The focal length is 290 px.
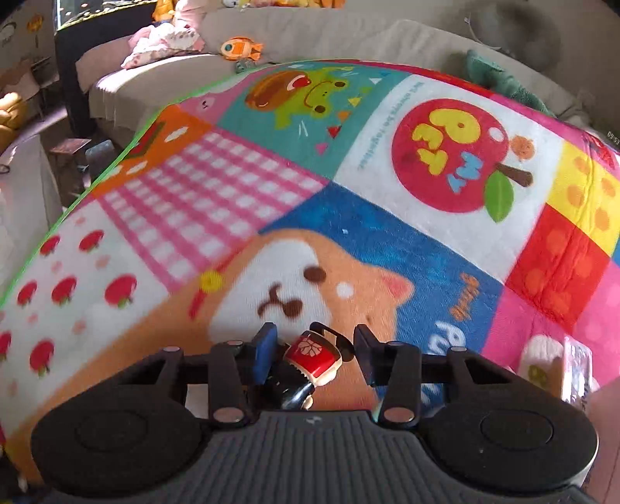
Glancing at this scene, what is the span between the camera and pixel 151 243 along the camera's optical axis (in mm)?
224

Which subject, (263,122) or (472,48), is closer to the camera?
(263,122)

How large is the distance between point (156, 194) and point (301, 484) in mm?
310

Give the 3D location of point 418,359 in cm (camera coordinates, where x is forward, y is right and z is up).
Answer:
(8.0, 3.2, -2.9)

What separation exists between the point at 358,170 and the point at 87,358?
11.54 inches

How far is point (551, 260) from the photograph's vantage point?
207 millimetres

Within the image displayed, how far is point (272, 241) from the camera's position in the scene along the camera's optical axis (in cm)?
23.4

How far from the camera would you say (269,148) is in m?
0.324

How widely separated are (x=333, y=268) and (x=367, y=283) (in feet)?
0.095

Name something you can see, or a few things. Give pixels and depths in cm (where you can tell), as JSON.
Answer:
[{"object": "orange fish toy", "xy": [240, 49], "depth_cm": 99.2}, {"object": "teal cloth", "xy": [500, 85], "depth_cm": 52.6}, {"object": "grey sofa", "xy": [295, 42], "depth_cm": 93.2}, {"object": "white patterned packet", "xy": [576, 370]}]

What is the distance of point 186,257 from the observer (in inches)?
8.50

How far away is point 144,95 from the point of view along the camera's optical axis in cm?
80.8

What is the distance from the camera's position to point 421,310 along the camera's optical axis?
0.202 meters

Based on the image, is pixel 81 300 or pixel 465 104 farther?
pixel 465 104

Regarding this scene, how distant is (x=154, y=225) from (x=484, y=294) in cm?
30.4

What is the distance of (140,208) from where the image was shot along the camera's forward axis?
10.13 inches

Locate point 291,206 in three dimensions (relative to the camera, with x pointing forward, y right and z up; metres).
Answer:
(0.267, -0.020, 0.052)

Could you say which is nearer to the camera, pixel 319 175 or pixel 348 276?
pixel 348 276
